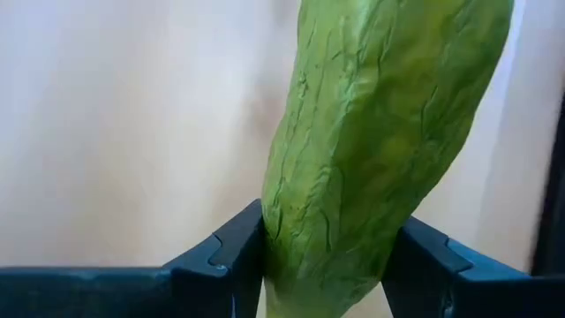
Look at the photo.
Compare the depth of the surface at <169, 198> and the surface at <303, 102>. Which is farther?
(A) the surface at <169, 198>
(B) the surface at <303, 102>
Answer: A
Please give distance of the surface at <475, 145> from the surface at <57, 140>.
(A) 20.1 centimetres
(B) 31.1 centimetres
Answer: B
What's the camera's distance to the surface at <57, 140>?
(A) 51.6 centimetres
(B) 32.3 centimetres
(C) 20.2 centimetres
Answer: C
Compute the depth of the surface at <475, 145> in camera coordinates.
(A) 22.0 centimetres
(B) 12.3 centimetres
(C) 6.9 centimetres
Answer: A
